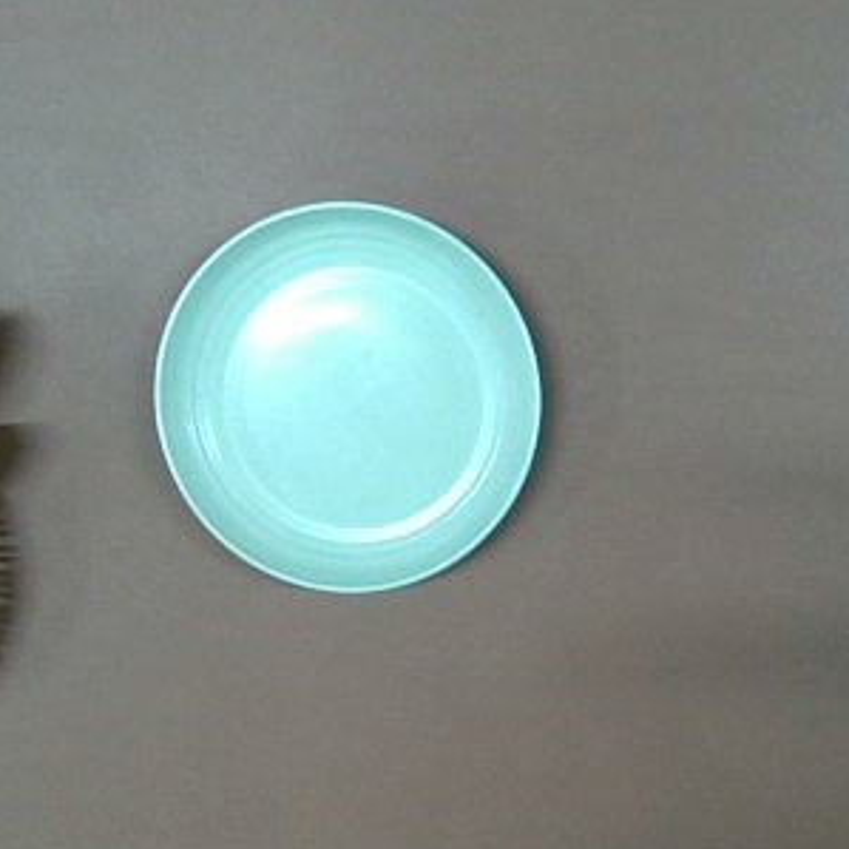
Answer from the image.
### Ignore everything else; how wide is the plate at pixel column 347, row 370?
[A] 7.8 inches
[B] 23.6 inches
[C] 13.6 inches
A

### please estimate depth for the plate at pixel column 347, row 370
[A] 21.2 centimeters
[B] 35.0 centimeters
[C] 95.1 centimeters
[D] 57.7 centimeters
D

